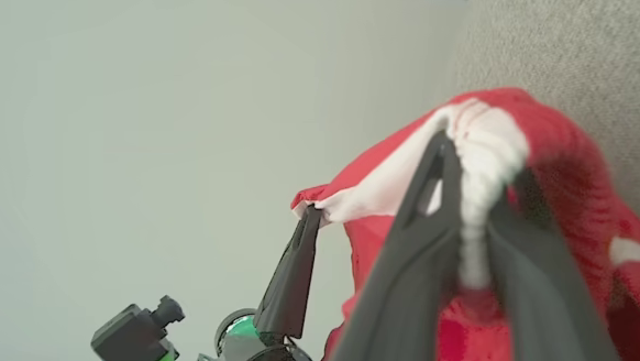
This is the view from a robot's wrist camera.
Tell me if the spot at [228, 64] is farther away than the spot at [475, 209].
Yes.

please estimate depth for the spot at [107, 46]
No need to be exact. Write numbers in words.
Sixty-six centimetres.

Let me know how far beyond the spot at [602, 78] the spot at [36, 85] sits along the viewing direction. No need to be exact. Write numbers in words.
Fifty-eight centimetres.

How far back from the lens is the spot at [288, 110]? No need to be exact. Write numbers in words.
Seventy-two centimetres.

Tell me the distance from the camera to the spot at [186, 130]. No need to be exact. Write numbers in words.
Seventy-four centimetres.

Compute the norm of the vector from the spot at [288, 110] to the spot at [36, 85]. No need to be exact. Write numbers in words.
Twenty-eight centimetres.

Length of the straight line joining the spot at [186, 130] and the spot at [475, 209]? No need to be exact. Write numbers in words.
Sixty-nine centimetres.

